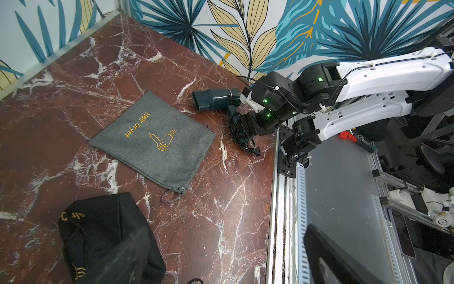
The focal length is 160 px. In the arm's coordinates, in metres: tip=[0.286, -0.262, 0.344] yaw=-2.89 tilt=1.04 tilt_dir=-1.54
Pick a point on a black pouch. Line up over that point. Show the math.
Black pouch: pixel (98, 221)
Where the gripper would land: (175, 238)
Offset right in the picture ≈ -0.131 m
Offset up in the picture ≈ 0.021 m
Picture right, in the arm's axes = (cos(yaw), sin(yaw)) = (cos(-2.89), sin(-2.89)) = (-0.969, -0.249)
Picture up, in the arm's axes = (-sin(yaw), cos(yaw)) = (0.249, -0.969)
Move = offset right × picture right + offset up × picture up = -0.131 × (-0.969, -0.249) + 0.021 × (0.249, -0.969) = (0.132, 0.012) m
New position = tip + move = (0.286, -0.262) + (0.132, 0.012) = (0.418, -0.250) m
Distance to move = √(0.132² + 0.012²) = 0.133 m
Already lined up (within 0.02 m)? 0.133 ≥ 0.02, so no
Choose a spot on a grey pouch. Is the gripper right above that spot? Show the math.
Grey pouch: pixel (153, 138)
Where the gripper would land: (175, 238)
Offset right in the picture ≈ -0.094 m
Offset up in the picture ≈ 0.224 m
Picture right, in the arm's axes = (cos(yaw), sin(yaw)) = (cos(-2.89), sin(-2.89)) = (-0.969, -0.249)
Picture up, in the arm's axes = (-sin(yaw), cos(yaw)) = (0.249, -0.969)
Move = offset right × picture right + offset up × picture up = -0.094 × (-0.969, -0.249) + 0.224 × (0.249, -0.969) = (0.147, -0.194) m
New position = tip + move = (0.286, -0.262) + (0.147, -0.194) = (0.433, -0.456) m
Distance to move = √(0.147² + (-0.194)²) = 0.243 m
Lined up (within 0.02 m)? 0.243 ≥ 0.02, so no
